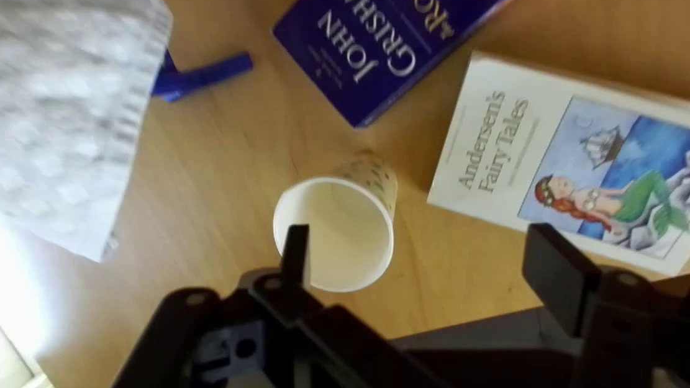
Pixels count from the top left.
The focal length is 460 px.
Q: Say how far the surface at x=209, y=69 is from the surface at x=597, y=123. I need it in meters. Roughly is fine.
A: Around 0.31 meters
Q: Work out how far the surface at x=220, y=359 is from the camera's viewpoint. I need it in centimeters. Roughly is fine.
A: Around 11 centimeters
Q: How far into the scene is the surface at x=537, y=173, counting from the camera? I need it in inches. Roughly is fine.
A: Around 14 inches
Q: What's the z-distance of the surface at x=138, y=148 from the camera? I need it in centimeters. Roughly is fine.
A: Around 47 centimeters
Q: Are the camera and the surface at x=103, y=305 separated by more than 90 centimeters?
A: No
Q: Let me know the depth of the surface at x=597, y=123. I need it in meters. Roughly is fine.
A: Around 0.32 meters
